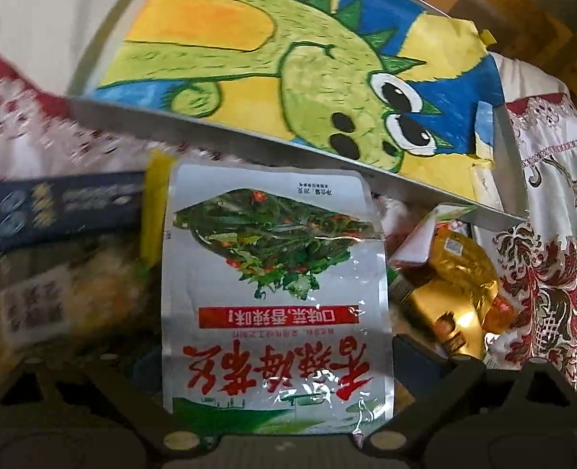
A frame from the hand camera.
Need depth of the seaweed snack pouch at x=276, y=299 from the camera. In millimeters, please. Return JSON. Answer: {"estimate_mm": 132}
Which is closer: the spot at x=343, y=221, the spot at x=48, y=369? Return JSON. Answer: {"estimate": "spot at x=48, y=369"}
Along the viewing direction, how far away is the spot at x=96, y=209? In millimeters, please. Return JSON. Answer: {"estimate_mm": 144}
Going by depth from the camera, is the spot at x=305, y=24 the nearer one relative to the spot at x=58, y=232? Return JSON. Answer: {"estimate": false}
